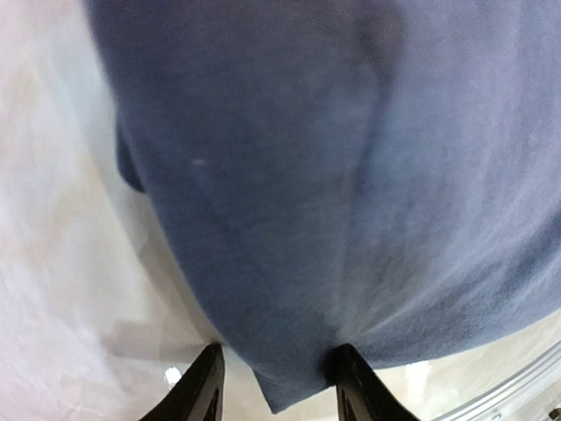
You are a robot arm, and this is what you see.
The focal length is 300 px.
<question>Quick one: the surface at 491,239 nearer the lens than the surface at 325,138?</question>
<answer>Nope.</answer>
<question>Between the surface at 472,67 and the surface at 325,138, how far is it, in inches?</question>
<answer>1.9</answer>
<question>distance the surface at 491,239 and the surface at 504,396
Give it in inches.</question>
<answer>8.8</answer>
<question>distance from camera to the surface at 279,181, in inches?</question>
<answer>2.7</answer>
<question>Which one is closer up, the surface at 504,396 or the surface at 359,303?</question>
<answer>surface at 359,303</answer>
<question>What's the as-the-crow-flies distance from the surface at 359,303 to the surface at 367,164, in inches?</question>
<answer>1.8</answer>
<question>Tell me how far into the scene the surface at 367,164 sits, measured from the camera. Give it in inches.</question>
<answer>2.8</answer>
